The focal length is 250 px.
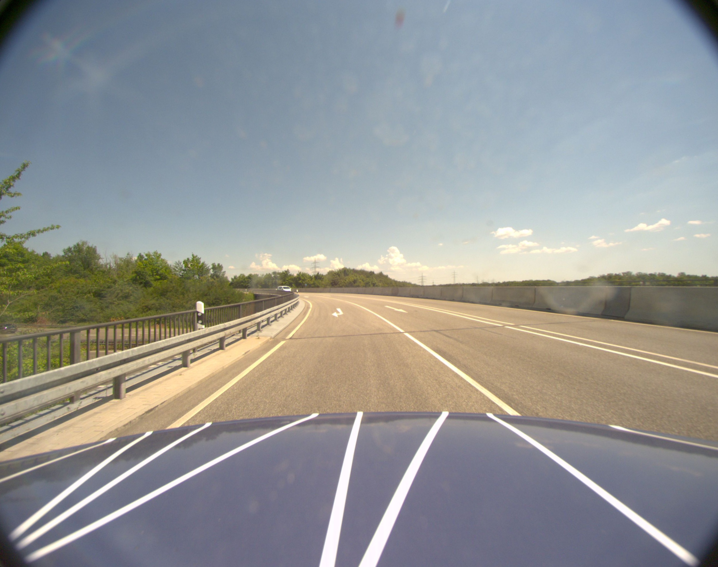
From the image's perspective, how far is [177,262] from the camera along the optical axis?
6697 centimetres

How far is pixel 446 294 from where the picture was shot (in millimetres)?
22814

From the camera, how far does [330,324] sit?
461 inches

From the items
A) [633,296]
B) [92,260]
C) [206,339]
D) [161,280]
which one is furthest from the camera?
[92,260]

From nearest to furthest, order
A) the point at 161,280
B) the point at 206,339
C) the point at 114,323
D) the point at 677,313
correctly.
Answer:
the point at 206,339
the point at 677,313
the point at 114,323
the point at 161,280

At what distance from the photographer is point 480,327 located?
921cm

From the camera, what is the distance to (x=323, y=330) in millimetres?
9957

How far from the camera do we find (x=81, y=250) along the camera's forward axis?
67979 millimetres

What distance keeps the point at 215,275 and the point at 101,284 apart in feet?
73.3

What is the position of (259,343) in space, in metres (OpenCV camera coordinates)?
(-3.00, 1.70, 7.54)

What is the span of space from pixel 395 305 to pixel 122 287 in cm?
6686

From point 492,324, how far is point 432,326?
2283 mm

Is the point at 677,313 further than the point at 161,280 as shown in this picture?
No

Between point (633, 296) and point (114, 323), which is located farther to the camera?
point (114, 323)

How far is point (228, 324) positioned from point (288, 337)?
2.12 m

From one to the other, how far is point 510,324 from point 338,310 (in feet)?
35.5

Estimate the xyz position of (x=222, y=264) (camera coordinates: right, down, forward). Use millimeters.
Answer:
(-35626, -5647, 64885)

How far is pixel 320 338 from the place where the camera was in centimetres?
850

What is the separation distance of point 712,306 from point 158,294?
243 feet

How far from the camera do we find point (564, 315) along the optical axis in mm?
11244

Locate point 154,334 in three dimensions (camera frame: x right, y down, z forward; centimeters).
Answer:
(-378, 87, 463)

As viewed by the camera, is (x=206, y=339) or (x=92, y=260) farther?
(x=92, y=260)

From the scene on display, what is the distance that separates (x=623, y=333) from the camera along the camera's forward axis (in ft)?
24.1
